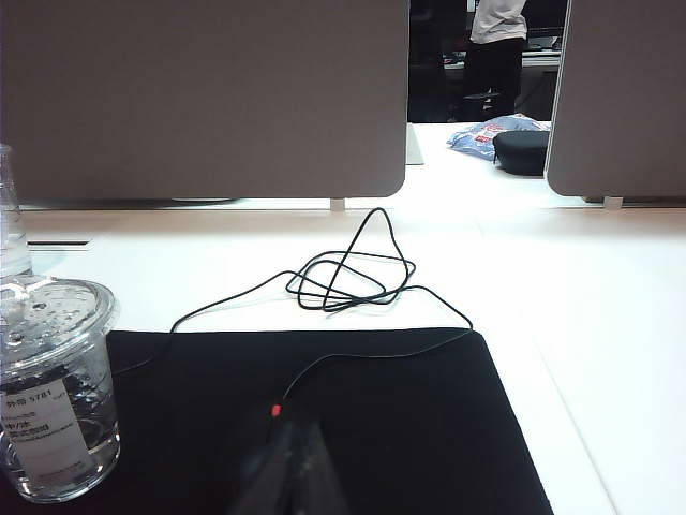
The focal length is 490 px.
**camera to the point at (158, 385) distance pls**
The depth is 14.7 inches.

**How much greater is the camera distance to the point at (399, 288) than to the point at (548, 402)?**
About 6.1 inches.

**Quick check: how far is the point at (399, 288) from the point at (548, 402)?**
My estimate is 7.6 inches.

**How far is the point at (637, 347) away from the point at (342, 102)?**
That's roughly 17.9 inches.

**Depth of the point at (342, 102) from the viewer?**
Estimated at 26.0 inches.

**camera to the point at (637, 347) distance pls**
The depth is 16.1 inches.

